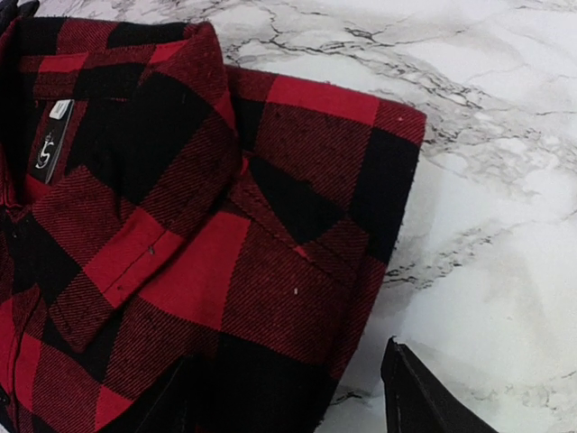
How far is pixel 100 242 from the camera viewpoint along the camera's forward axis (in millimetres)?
92

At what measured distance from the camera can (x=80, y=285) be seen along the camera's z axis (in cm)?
9.2

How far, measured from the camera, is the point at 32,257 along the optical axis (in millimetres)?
93

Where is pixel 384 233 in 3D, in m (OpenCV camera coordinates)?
(0.032, 0.006, 0.093)

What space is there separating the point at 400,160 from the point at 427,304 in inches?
2.05

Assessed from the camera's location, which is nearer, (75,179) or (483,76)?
(75,179)

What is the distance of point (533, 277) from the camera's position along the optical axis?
9.0cm

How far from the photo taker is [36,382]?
0.090 m

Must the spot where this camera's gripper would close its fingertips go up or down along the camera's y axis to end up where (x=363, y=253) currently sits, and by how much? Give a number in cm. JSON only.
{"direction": "up", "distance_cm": 4.0}

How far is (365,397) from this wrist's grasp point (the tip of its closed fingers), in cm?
3.5

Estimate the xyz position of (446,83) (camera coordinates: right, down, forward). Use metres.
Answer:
(0.070, -0.055, 0.111)

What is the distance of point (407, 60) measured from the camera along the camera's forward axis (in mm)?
117

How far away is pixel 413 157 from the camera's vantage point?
94mm

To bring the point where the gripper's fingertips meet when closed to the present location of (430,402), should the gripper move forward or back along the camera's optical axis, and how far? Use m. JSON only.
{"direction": "back", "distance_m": 0.034}

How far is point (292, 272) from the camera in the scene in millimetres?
87

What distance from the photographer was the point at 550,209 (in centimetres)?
9.2

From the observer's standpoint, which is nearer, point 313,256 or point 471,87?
point 313,256

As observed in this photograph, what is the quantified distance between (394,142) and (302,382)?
3.17 inches

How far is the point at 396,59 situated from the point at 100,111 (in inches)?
4.87

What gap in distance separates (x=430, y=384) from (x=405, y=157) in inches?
2.72

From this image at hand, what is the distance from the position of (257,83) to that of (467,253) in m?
0.101

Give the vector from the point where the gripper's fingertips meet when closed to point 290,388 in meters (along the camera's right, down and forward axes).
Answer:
(0.002, -0.001, -0.012)

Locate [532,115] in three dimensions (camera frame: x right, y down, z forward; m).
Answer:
(0.108, -0.042, 0.099)

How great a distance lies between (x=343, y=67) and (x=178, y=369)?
130mm
